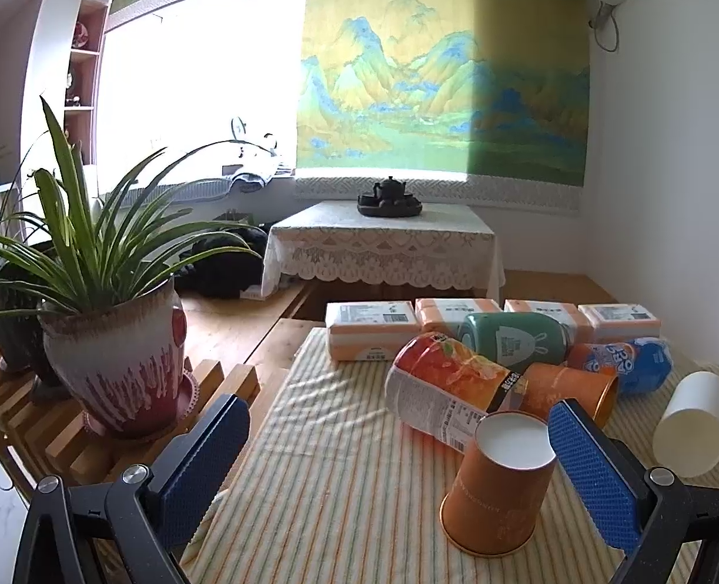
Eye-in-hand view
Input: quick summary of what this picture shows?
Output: An open two-jaw gripper faces a striped tablecloth with paper cups, a can and tissue packs on it, with a potted plant at left and a lace-covered table and landscape painting behind.
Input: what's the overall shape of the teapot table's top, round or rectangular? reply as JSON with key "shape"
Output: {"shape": "rectangular"}
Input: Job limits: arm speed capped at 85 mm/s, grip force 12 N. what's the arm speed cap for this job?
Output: 85 mm/s
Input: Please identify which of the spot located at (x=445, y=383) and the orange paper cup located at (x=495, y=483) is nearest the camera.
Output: the orange paper cup
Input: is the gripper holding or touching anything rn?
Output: Not holding anything, jaws are open
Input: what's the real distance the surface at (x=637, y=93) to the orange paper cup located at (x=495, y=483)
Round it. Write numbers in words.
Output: sixty-seven inches
